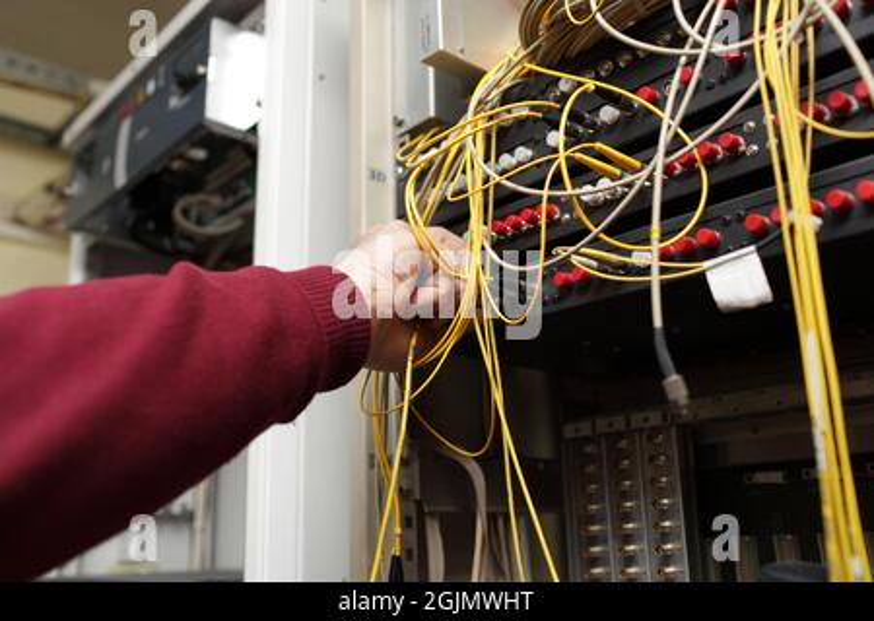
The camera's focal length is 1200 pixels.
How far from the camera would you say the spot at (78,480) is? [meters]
About 0.712 meters from the camera.

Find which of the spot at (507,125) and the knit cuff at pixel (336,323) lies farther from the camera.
It would be the spot at (507,125).

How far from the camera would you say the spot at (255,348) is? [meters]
Close to 0.781 meters.

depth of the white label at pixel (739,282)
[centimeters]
Somewhere near 78.0 centimeters.

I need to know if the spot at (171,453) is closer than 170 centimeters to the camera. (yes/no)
yes

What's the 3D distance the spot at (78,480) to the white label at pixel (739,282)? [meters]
Estimated: 0.432 meters.

